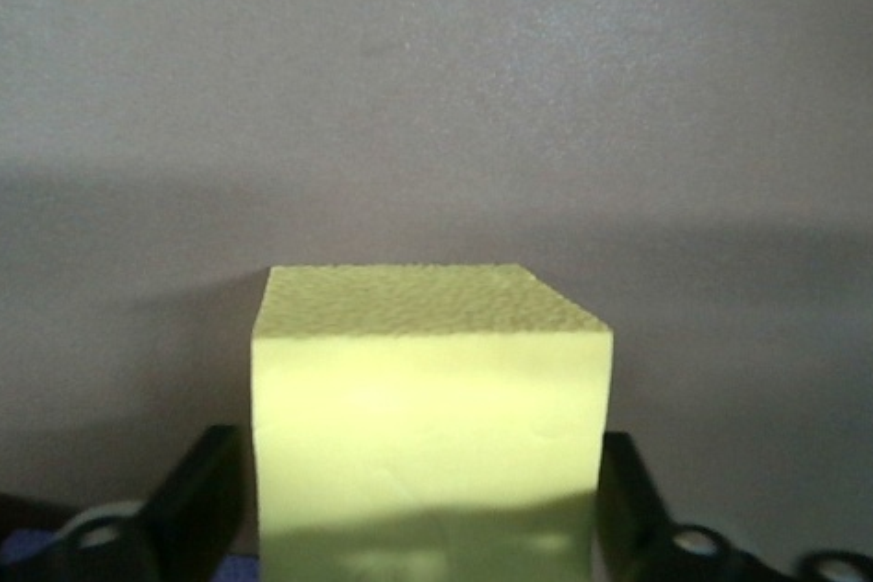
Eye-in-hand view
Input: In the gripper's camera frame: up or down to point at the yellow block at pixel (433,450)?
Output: up
